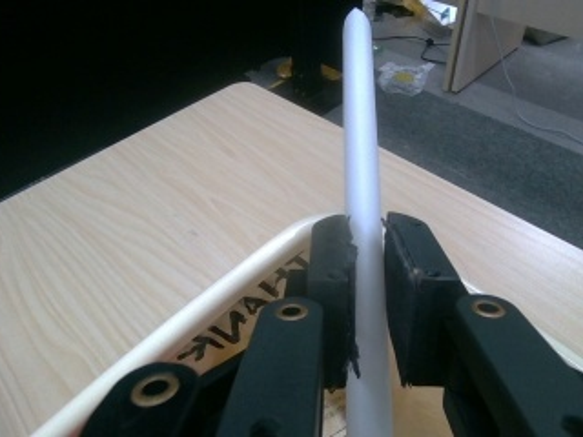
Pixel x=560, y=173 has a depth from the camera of 48.1 inches.
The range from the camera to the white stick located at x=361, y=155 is 4.2 inches.
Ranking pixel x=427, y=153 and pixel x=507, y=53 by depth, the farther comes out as pixel x=507, y=53.
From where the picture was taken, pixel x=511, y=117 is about 56.6 inches away.
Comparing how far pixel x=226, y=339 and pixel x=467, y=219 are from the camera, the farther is pixel x=467, y=219.
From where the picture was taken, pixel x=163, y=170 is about 17.0 inches away.
